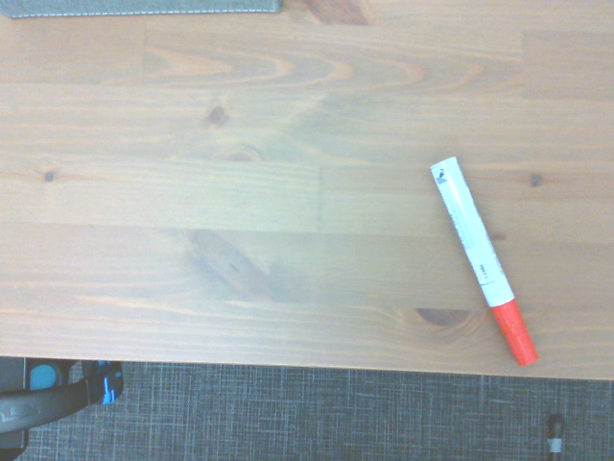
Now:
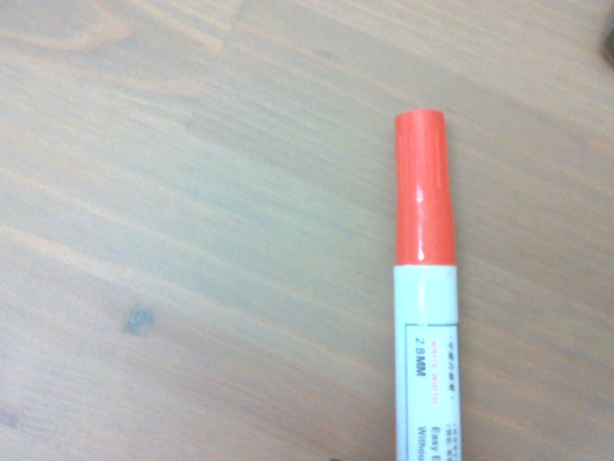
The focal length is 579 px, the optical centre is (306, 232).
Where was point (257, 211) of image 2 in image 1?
[564, 119]
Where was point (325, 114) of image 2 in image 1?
[575, 70]
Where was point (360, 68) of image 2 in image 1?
[580, 46]
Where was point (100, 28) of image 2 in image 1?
[469, 72]
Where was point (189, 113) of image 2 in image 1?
[520, 91]
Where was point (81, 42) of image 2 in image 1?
[464, 81]
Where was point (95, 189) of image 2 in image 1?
[495, 136]
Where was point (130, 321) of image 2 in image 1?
[532, 181]
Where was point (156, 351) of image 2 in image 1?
[548, 189]
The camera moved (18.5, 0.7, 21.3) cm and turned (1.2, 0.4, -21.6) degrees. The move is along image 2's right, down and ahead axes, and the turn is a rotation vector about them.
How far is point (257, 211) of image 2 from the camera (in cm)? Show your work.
In image 1: (564, 119)
Lens distortion: small
Corrected for the turn = (564, 119) rotated by (-1.2, -0.4, 21.6) degrees = (580, 233)
Shift in x = 580 - 257 = 323 px
Pixels from centre = 580 - 306 = 274 px
Depth = (focal length * move right - pixels from centre * move ahead) / shift = (579 * 18.5 - 274 * 21.3) / 323 = (10711.5 - 5836.2) / 323 = 4875.3 / 323 = 15.1 cm
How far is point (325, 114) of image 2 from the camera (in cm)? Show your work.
In image 1: (575, 70)
Lens distortion: small
Corrected for the turn = (575, 70) rotated by (-1.2, -0.4, 21.6) degrees = (607, 192)
Shift in x = 607 - 325 = 282 px
Pixels from centre = 607 - 306 = 301 px
Depth = (focal length * move right - pixels from centre * move ahead) / shift = (579 * 18.5 - 301 * 21.3) / 282 = (10711.5 - 6411.3) / 282 = 4300.2 / 282 = 15.2 cm
